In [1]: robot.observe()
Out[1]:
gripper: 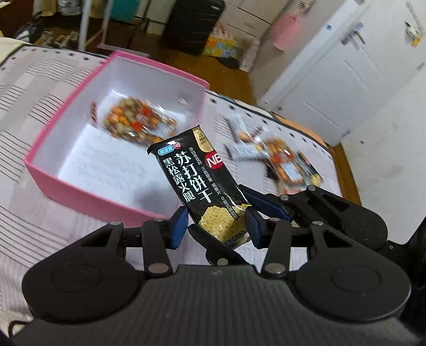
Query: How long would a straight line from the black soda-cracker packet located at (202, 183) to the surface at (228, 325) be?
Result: 116 mm
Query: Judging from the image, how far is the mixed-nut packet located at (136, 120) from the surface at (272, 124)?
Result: 398 mm
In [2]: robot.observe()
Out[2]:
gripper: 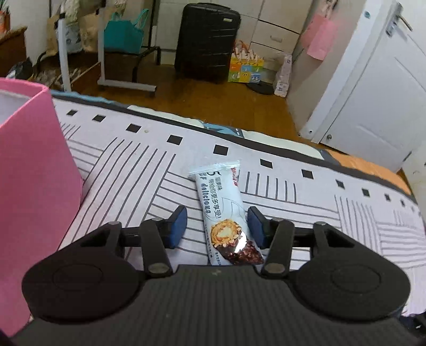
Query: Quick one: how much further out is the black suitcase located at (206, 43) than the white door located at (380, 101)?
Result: 275 mm
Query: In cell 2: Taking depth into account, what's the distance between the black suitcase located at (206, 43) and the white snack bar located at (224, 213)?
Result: 1197 mm
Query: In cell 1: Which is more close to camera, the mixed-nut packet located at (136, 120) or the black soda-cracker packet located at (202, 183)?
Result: the black soda-cracker packet
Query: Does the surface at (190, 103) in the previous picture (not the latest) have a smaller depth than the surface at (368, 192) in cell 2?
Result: no
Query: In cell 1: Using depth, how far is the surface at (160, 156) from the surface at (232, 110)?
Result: 410 mm
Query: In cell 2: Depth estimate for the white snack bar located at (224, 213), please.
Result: 145 mm
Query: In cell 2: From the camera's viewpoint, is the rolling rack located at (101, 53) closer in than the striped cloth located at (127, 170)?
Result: no
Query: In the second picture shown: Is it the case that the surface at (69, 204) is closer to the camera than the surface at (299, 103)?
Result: yes
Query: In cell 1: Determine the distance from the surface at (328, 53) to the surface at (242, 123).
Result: 1072 mm
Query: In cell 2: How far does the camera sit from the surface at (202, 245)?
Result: 144 mm
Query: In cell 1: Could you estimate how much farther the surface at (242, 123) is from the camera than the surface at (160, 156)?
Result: 322 mm
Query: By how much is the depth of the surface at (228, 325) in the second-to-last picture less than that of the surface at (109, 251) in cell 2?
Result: 24 mm
